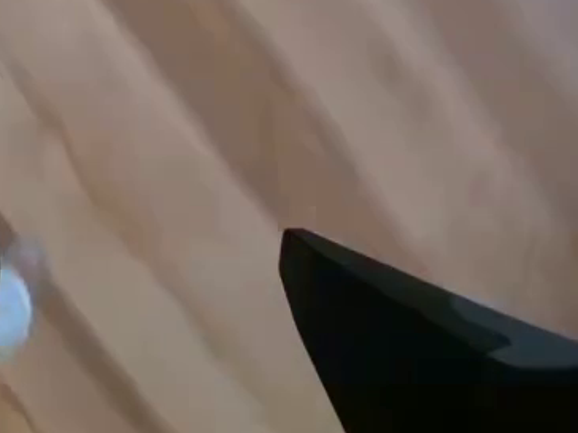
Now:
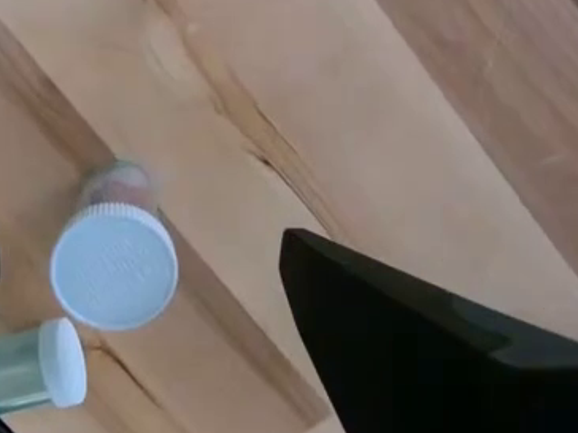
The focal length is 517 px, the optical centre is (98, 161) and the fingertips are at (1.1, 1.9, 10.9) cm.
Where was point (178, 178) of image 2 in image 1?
[63, 253]
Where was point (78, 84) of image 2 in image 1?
out of view
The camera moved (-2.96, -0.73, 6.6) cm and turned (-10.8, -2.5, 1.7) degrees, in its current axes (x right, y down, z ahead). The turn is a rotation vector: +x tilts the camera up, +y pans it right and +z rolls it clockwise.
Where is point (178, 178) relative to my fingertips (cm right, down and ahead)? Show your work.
Same point in image 1: (63, 253)
Lens distortion: small
With the camera's turn undone = (63, 253) rotated by (10.8, 2.5, -1.7) degrees = (87, 155)
Parallax in x = 87 - 178 = -91 px
Pixels from centre = 87 - 98 = -11 px
Depth = (focal length × move right - pixels from centre × move ahead) / parallax = (517 × (-2.96) - (-11) × 6.6) / (-91) = (-1530.32 - (-72.6)) / (-91) = -1457.72 / (-91) = 16.0 cm
Right of the camera = (x - centre x) × depth / focal length = (178 - 98) × 16.0 / 517 = 2.5 cm
Down from the camera = (y - centre y) × depth / focal length = (178 - 161) × 16.0 / 517 = 0.5 cm
Offset = (right, down, depth) - fingertips = (2.5, 0.5, 16.0) - (1.1, 1.9, 10.9) = (1.4, -1.4, 5.1) cm
Between the fingers? no
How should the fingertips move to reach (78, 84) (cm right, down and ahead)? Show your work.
Same point in image 1: out of view, so can't triangulate
Estimated depth ≈ 15.8 cm
Right of the camera = (x - centre x) × depth / focal length = (78 - 98) × 15.8 / 517 = -0.6 cm
Down from the camera = (y - centre y) × depth / focal length = (84 - 161) × 15.8 / 517 = -2.4 cm
Offset = (right, down, depth) - fingertips = (-0.6, -2.4, 15.8) - (1.1, 1.9, 10.9) = (-1.7, -4.3, 4.9) cm
Between the fingers? no
